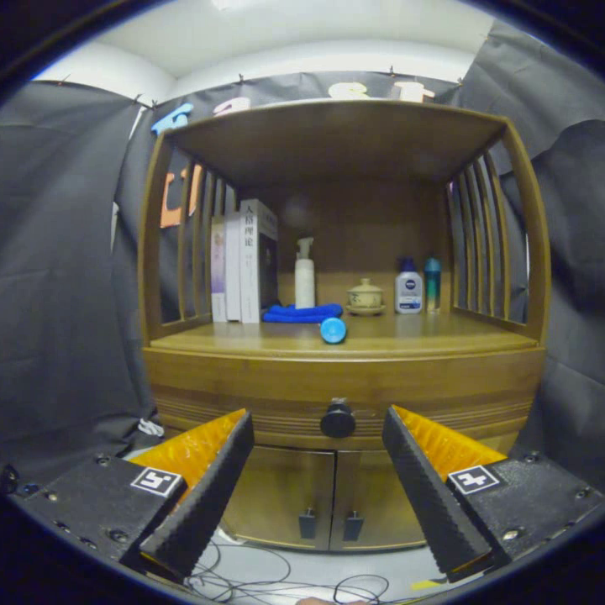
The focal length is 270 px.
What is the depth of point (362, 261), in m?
0.623
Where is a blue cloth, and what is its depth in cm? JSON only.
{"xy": [281, 313], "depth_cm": 51.6}
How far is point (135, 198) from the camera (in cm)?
90.2
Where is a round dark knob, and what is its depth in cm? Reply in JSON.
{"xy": [336, 423], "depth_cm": 26.5}
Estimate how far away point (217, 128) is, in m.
0.309
